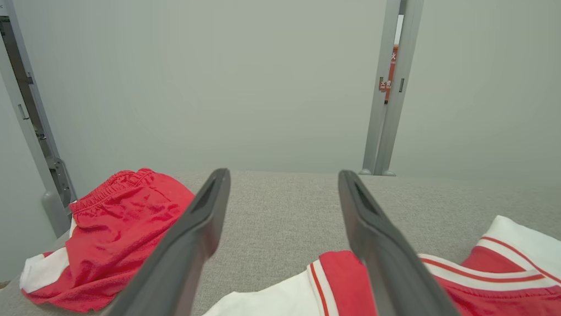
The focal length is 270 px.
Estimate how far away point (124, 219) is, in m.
0.334
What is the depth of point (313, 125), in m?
0.733
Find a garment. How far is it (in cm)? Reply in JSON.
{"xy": [75, 276], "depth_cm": 23.9}
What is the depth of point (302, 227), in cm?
33.5
